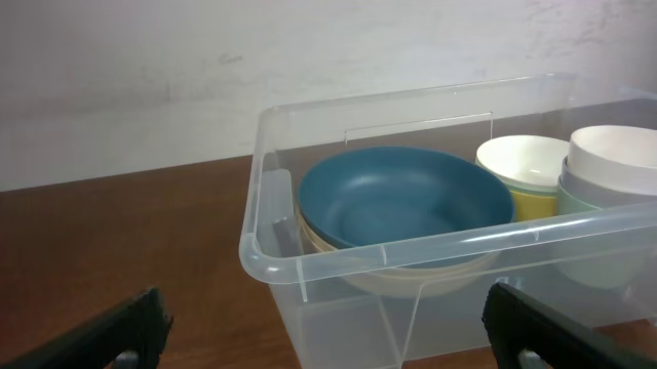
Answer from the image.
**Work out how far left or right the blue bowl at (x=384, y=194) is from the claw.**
2.6 inches right

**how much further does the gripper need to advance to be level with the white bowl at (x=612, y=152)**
6.4 inches

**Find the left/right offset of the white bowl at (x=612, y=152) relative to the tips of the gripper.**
8.4 inches right

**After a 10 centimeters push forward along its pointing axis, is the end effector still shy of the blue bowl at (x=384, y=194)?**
yep

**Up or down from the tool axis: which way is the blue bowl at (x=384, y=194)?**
down

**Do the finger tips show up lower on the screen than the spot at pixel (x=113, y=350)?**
nope

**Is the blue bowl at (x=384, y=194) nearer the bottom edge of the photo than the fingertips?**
nope

